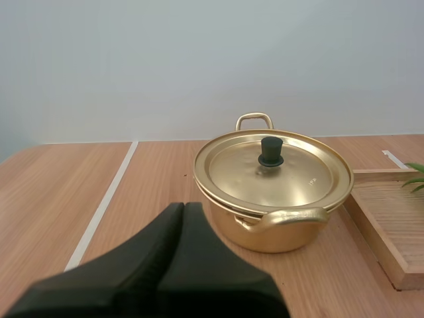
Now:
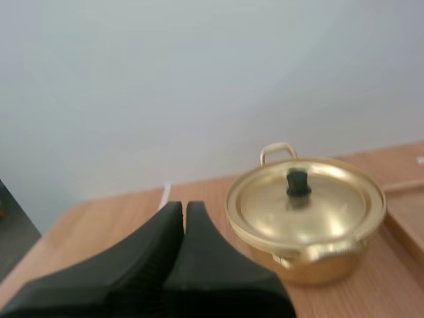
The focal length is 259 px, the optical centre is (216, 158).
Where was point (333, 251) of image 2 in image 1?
[298, 217]
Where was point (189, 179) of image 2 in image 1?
[159, 137]
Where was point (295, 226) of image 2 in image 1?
[262, 192]
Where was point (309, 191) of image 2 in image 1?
[281, 161]
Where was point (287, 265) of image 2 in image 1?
[249, 228]
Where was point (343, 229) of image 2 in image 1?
[308, 201]
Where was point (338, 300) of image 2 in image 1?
[291, 268]
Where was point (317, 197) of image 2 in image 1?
[287, 167]
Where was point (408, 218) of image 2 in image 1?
[367, 201]
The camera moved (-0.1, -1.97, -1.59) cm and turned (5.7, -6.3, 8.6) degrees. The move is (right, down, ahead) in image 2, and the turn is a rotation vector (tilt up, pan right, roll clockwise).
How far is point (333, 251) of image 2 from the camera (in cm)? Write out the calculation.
Same point in image 1: (298, 217)
Lens distortion: small
With the camera's turn undone = (298, 217) rotated by (-5.7, 6.3, -8.6) degrees = (344, 232)
Parallax in y = 232 - 251 = -19 px
Pixels from centre = 232 - 158 = 74 px
Depth = (focal length * move down - pixels from centre * move ahead) / parallax = (259 * (-1.97) - 74 * (-1.59)) / (-19) = (-510.23 - (-117.66)) / (-19) = -392.57 / (-19) = 20.7 cm
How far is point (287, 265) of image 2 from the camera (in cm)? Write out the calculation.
Same point in image 1: (249, 228)
Lens distortion: small
With the camera's turn undone = (249, 228) rotated by (-5.7, 6.3, -8.6) degrees = (293, 250)
Parallax in y = 250 - 265 = -15 px
Pixels from centre = 250 - 158 = 92 px
Depth = (focal length * move down - pixels from centre * move ahead) / parallax = (259 * (-1.97) - 92 * (-1.59)) / (-15) = (-510.23 - (-146.28)) / (-15) = -363.95 / (-15) = 24.3 cm
